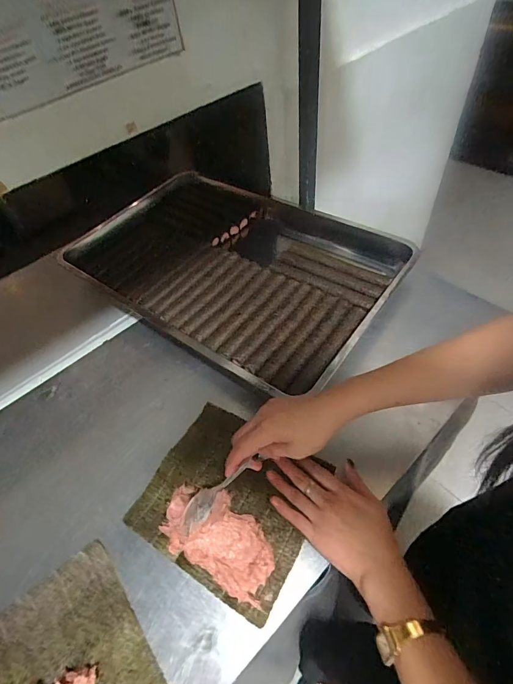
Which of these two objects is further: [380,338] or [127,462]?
[380,338]

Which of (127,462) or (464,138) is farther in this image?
(464,138)

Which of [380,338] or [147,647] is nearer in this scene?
[147,647]

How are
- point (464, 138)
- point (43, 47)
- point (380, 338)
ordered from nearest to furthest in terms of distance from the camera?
point (43, 47) < point (380, 338) < point (464, 138)

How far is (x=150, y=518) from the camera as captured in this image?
17.64 inches

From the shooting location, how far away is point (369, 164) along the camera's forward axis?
1.324m

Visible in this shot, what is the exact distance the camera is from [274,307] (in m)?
0.615

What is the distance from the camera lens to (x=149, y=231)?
71.6cm

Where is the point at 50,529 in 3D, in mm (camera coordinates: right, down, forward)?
(-260, 238, 464)

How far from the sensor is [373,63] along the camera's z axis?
0.829m

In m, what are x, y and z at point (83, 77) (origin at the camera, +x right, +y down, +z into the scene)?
(-0.211, -0.323, 0.448)

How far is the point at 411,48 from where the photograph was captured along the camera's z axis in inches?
32.75

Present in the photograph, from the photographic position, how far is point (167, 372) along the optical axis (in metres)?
0.569

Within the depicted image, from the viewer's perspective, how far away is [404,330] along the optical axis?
580mm

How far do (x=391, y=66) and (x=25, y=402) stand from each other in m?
1.052

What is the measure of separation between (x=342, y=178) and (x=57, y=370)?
1189mm

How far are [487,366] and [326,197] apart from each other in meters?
1.249

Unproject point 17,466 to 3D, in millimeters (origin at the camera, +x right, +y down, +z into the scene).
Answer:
(-337, 176, 518)

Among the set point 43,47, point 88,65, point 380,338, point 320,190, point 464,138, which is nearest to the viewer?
point 43,47

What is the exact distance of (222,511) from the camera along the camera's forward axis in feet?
1.425

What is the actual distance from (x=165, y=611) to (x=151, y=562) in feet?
0.165

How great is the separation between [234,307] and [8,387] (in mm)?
399

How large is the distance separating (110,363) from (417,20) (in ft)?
3.375
